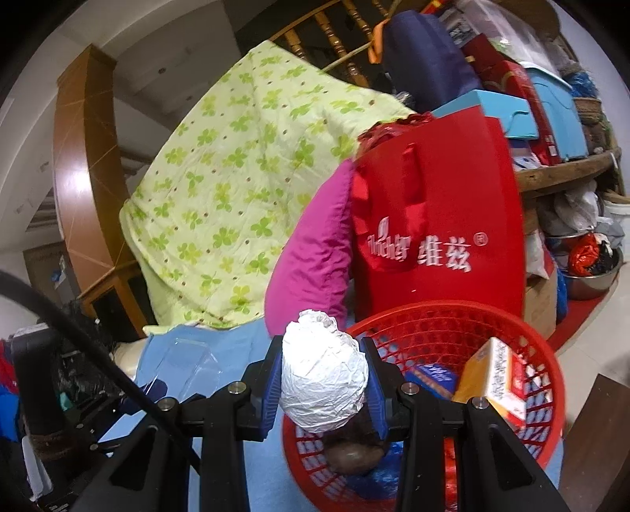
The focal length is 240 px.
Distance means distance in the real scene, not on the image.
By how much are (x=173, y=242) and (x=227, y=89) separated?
34.65 inches

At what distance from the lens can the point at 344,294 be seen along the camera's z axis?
421 millimetres

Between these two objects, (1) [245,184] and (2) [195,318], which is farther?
(1) [245,184]

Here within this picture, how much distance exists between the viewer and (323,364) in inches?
3.61

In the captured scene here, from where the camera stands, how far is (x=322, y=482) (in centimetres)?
13.2

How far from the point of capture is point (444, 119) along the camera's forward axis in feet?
0.609

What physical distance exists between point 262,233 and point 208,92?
0.907 meters

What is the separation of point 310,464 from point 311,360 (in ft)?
0.417

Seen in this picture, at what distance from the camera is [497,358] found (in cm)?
15.1

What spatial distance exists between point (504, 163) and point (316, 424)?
0.279 meters

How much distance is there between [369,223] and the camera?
1.294 feet

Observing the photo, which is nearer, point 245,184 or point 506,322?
point 506,322

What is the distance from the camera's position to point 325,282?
399mm

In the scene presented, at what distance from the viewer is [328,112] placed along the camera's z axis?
59.6 centimetres

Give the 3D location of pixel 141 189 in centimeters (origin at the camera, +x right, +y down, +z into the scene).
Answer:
(-99.6, -49.7, 101.8)

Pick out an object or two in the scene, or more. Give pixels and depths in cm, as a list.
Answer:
- red basket (433,310): 25.3 cm
- yellow-and-white box (496,378): 13.3 cm
- crumpled white paper ball (323,373): 9.0 cm

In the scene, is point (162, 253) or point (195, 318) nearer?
point (195, 318)

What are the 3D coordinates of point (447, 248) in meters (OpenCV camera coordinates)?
(0.147, -0.034, 0.249)
